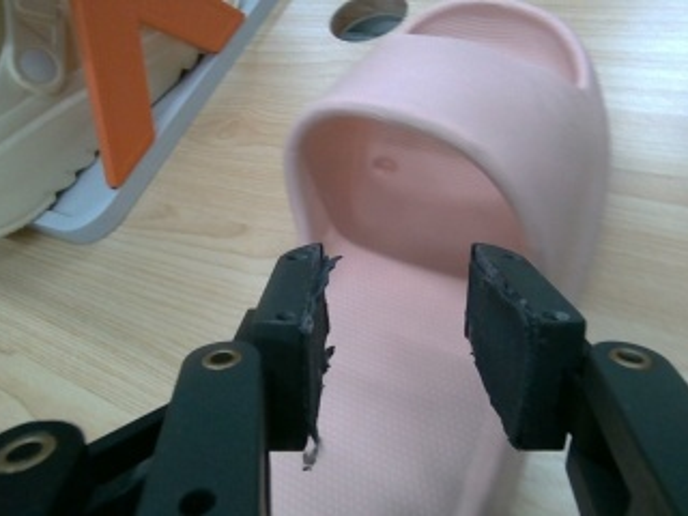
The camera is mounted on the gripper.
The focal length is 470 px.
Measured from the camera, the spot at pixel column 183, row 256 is 23 cm away.
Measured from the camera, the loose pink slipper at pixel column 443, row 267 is 19 cm away.
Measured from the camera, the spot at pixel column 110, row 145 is 24 cm away.
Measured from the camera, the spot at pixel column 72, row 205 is 26 cm away.
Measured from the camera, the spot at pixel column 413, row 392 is 17 cm away.
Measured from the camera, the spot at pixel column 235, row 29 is 30 cm away.
